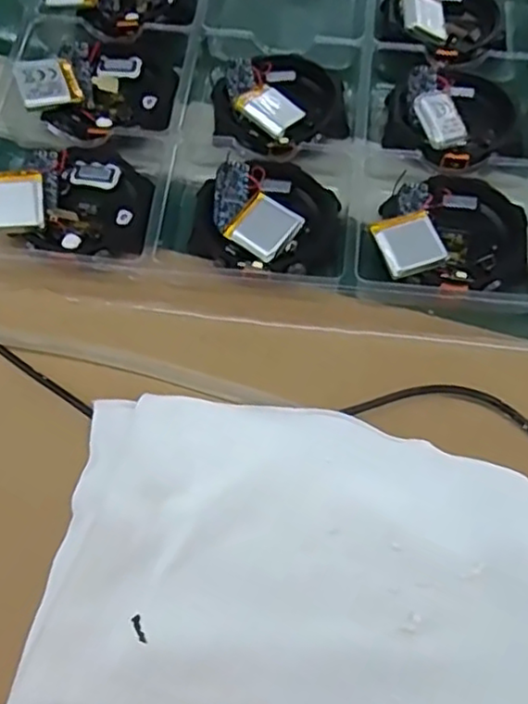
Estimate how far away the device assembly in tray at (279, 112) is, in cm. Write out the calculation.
Opposite edges: (212, 105), (343, 105)
Actual size ~ 5.2 cm
Apparent size = 343 - 212 = 131 px
Focal length ~ 660 px
Depth = focal length * actual size / apparent size = 660 * 5.2 / 131 = 26.2 cm
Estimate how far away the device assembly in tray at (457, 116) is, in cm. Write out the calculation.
Opposite edges: (386, 117), (516, 116)
Actual size ~ 5.1 cm
Apparent size = sqrt((516 - 386)**2 + (117 - 116)**2) = 130 px
Depth = focal length * actual size / apparent size = 660 * 5.1 / 130 = 25.9 cm
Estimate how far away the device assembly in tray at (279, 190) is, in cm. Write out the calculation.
Opposite edges: (193, 219), (340, 218)
Actual size ~ 5.4 cm
Apparent size = sqrt((340 - 193)**2 + (219 - 218)**2) = 147 px
Depth = focal length * actual size / apparent size = 660 * 5.4 / 147 = 24.2 cm
